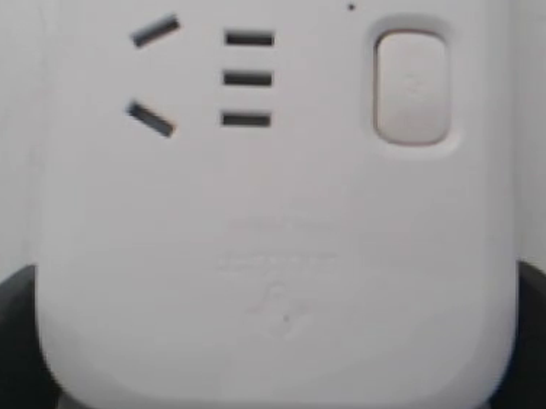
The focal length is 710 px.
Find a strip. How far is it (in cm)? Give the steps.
Position in the image: (272, 200)
Edge pixels: (57, 133), (510, 133)
Size in the image = 510 - 57 = 453 px
True size ≈ 6.7 cm
Distance = focal length * true size / size in the image = 710 * 6.7 / 453 = 10.5 cm
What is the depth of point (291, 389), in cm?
9.8
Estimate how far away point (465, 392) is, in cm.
9.9
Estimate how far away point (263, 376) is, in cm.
9.8
